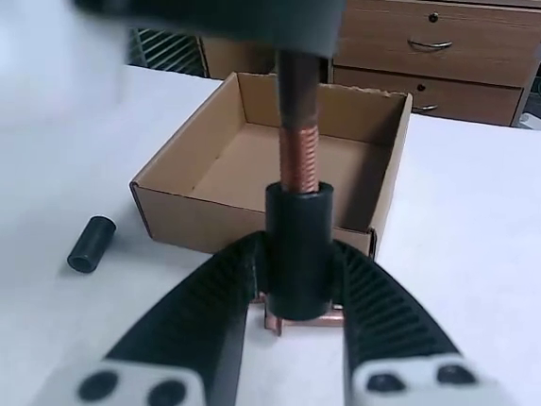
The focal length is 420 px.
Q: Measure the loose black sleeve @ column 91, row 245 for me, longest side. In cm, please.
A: 3.8
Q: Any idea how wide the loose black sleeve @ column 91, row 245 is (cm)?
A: 1.8
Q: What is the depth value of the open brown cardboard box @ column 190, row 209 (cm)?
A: 26.1
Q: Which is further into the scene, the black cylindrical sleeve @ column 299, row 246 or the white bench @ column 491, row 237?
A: white bench
